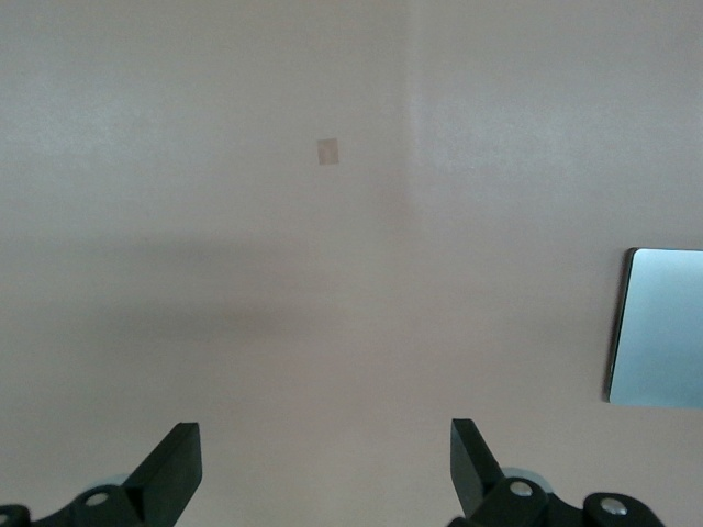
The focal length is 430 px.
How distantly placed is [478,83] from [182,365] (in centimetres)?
51.0

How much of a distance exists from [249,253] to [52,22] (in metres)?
0.34

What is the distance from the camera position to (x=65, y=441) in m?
0.58

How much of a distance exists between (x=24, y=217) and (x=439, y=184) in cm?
51.6

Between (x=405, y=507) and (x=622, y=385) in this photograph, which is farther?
(x=405, y=507)

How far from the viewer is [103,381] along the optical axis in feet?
1.86

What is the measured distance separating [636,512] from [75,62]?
2.063 ft

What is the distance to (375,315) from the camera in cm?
54.6

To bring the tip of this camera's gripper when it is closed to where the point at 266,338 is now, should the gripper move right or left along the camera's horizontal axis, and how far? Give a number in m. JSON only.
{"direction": "left", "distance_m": 0.105}

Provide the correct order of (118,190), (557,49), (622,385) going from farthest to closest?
(622,385), (118,190), (557,49)

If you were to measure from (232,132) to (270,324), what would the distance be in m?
0.24

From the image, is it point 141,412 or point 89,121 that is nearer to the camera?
point 89,121

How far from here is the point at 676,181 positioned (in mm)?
512

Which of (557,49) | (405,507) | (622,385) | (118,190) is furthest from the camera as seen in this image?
(405,507)

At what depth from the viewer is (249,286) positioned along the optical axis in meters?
0.54

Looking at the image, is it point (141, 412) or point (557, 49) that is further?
point (141, 412)

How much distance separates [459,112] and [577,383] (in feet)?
1.26

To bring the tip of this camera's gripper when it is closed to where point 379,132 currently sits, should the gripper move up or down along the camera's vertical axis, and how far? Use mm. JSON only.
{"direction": "up", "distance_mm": 223}

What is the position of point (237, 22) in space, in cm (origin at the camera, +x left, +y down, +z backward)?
(13.4, -28.1, -48.2)

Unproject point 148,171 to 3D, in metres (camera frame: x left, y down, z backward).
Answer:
(0.250, -0.117, -0.514)

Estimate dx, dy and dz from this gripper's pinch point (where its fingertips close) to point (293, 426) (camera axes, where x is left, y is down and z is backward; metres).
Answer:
(0.073, 0.152, -0.412)

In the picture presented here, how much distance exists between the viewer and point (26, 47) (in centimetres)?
48.9

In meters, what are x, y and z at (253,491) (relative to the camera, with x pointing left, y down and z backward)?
(0.143, 0.314, -0.595)

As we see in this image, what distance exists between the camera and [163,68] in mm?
492

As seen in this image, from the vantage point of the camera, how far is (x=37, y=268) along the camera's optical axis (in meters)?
0.54

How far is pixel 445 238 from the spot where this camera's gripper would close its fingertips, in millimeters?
395

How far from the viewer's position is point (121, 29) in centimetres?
48.4
